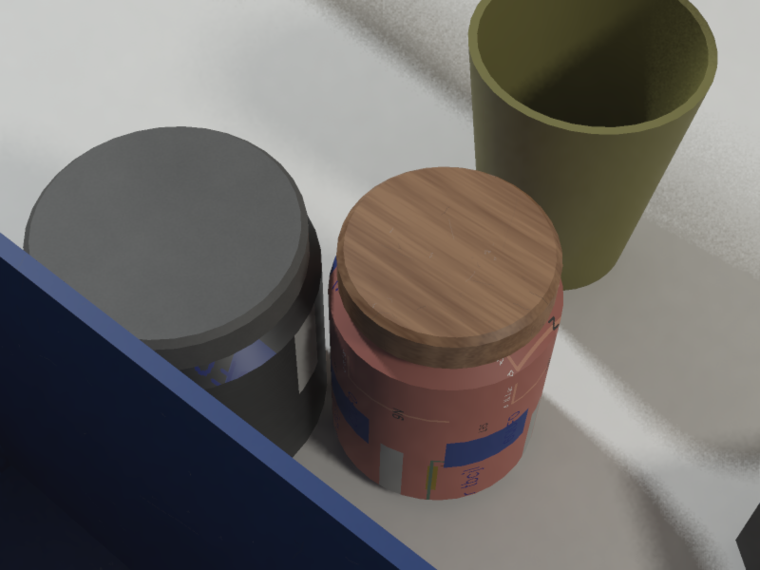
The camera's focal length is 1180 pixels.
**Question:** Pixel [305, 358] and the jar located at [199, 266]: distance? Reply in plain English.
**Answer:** Approximately 4.9cm.

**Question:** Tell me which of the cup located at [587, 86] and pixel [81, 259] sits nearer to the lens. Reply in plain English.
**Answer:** Looks like pixel [81, 259].

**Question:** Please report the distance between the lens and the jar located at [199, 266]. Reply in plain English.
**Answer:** I'd estimate 33.3cm.

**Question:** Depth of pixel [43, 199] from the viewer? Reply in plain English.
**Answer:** Maybe 34.6cm.

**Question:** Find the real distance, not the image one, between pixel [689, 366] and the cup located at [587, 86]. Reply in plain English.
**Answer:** 11.0cm or so.

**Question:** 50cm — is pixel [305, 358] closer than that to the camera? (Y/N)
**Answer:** Y

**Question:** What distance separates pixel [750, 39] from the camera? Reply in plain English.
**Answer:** Close to 52.7cm.

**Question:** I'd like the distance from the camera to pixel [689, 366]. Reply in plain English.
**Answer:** Its depth is about 42.7cm.

